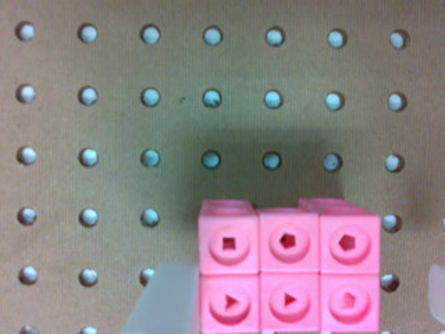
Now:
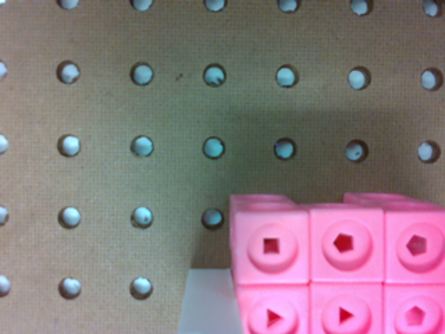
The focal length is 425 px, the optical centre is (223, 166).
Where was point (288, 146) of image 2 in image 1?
[275, 158]
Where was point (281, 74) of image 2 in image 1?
[269, 97]
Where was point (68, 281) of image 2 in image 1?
[87, 272]
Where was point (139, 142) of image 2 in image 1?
[148, 154]
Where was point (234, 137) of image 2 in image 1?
[228, 150]
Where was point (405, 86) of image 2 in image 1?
[374, 108]
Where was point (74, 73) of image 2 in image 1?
[93, 96]
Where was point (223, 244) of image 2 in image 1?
hidden
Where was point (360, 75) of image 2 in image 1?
[336, 99]
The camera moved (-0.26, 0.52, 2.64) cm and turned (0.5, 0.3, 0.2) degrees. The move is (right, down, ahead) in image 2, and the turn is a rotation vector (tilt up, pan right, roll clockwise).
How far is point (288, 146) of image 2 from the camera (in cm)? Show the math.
In image 1: (275, 158)
Lens distortion: small
Corrected for the turn = (275, 158) rotated by (-0.5, -0.3, -0.2) degrees = (273, 162)
Shift in y = 162 − 146 = 16 px
Pixels from centre = 162 − 166 = -4 px
Depth = (focal length × move down − pixels from centre × move ahead) / shift = (425 × 0.52 − (-4) × 2.64) / 16 = (221 − (-10.56)) / 16 = 231.56 / 16 = 14.5 cm
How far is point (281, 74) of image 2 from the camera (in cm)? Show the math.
In image 1: (269, 97)
Lens distortion: small
Corrected for the turn = (269, 97) rotated by (-0.5, -0.3, -0.2) degrees = (266, 101)
Shift in y = 101 − 74 = 27 px
Pixels from centre = 101 − 166 = -65 px
Depth = (focal length × move down − pixels from centre × move ahead) / shift = (425 × 0.52 − (-65) × 2.64) / 27 = (221 − (-171.6)) / 27 = 392.6 / 27 = 14.5 cm
